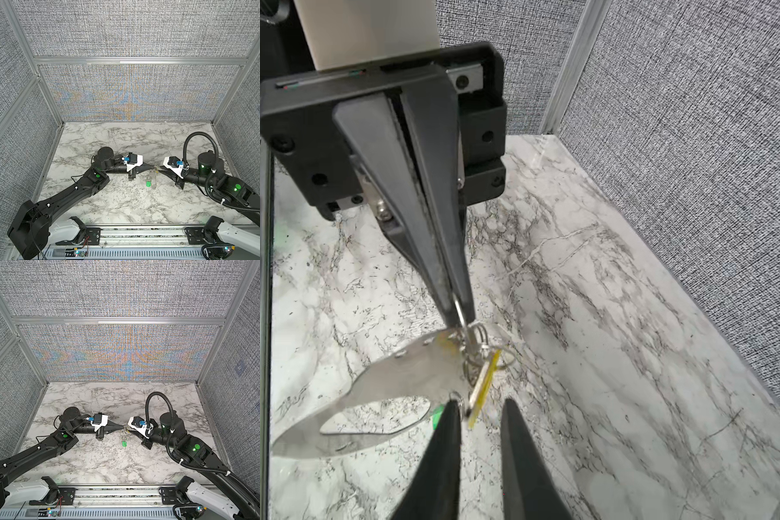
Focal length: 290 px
In gripper-forward terms, how far away is the yellow tag at pixel 485,387 from the tips (inches)?
0.3 inches
